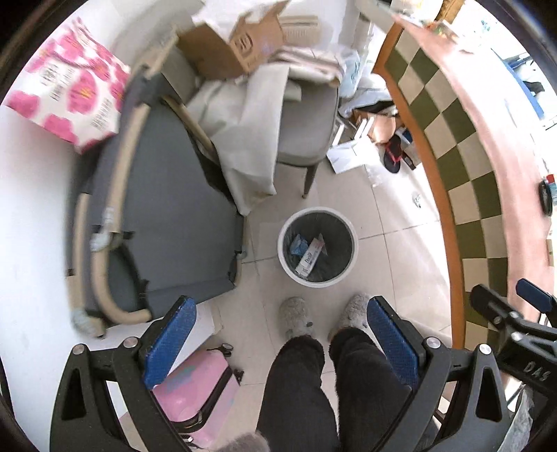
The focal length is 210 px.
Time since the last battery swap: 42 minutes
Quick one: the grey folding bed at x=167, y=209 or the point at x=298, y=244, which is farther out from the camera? The point at x=298, y=244
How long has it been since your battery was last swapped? It has been 42 minutes since my last battery swap.
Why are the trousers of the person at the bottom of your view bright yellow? They aren't yellow; they're black.
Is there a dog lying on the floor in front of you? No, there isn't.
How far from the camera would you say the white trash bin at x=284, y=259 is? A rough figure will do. 63 centimeters
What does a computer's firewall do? It filters network traffic.
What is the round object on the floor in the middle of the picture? It is a trash bin with a little rubbish inside.
